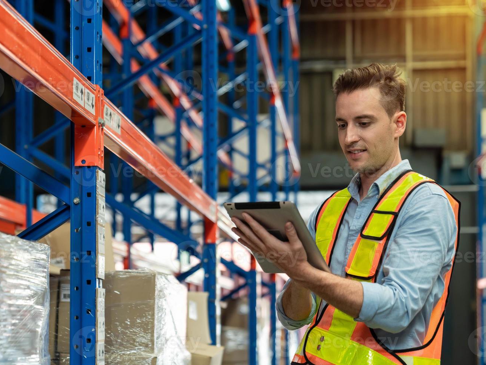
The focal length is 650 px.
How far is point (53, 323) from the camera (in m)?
2.979
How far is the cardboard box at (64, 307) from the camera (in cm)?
296.3
